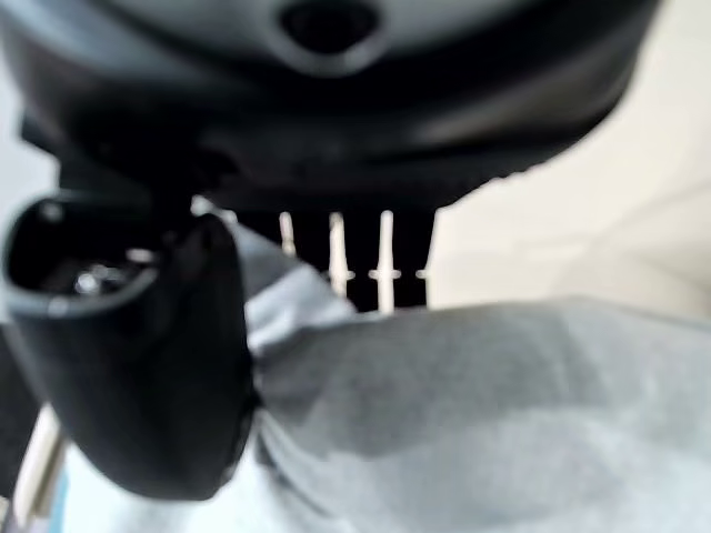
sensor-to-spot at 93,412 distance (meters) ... 0.064
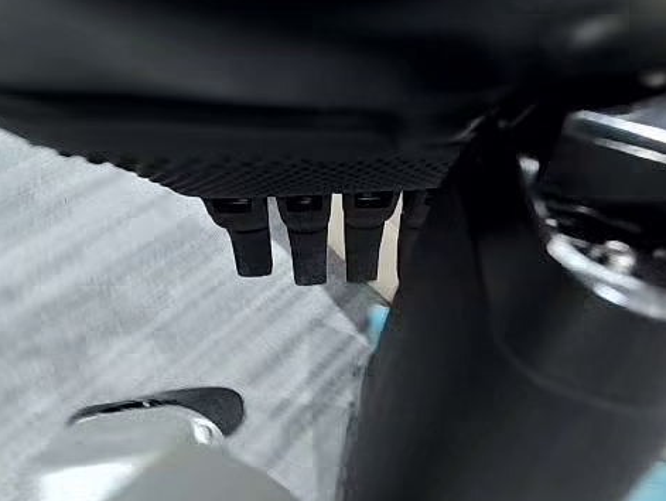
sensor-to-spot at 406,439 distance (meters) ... 0.079
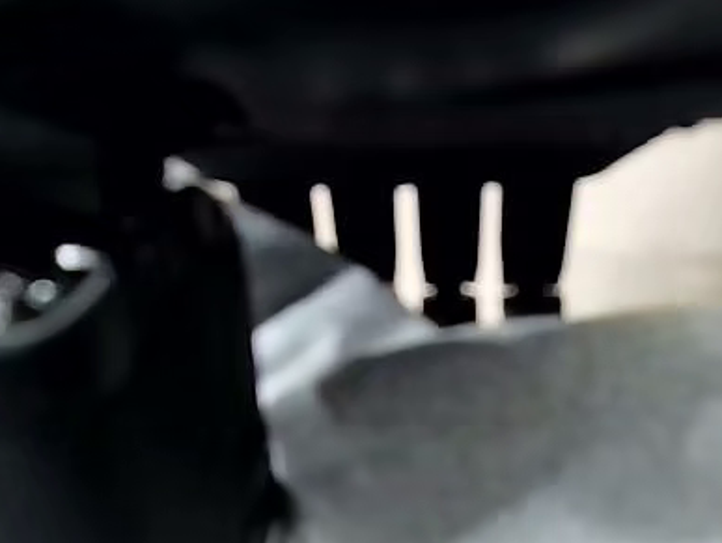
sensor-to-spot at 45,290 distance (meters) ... 0.067
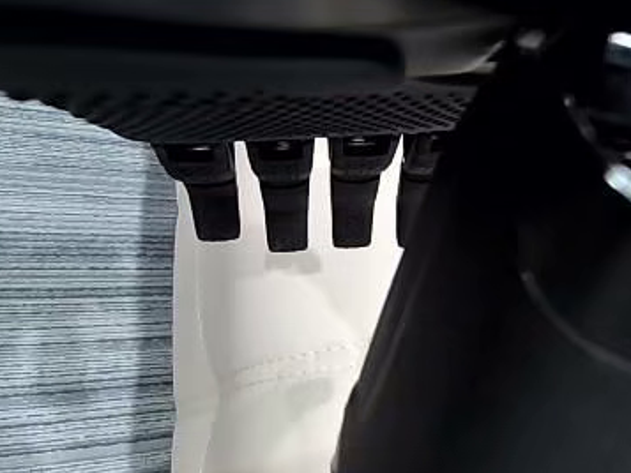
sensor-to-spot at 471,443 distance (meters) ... 0.075
